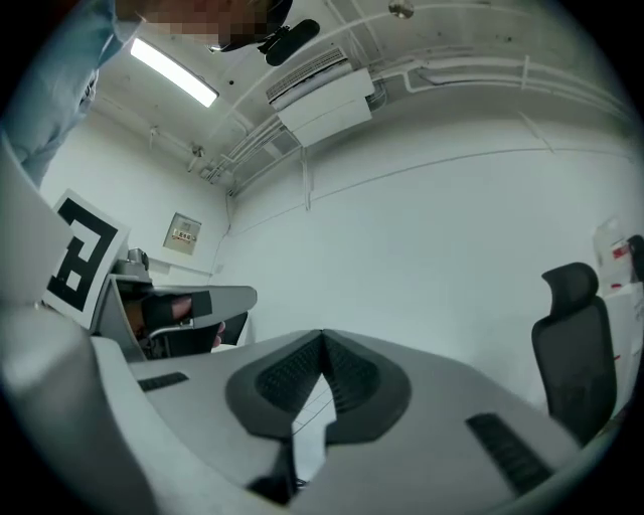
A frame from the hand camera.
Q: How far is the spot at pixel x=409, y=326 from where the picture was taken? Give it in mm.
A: 464 mm
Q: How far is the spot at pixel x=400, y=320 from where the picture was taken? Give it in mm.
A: 485 mm
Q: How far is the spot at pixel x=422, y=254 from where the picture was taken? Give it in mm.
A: 510 mm
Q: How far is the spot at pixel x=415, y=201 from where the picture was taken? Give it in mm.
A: 571 mm
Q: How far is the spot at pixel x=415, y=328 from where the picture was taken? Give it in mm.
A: 451 mm
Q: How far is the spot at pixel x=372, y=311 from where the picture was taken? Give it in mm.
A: 547 mm
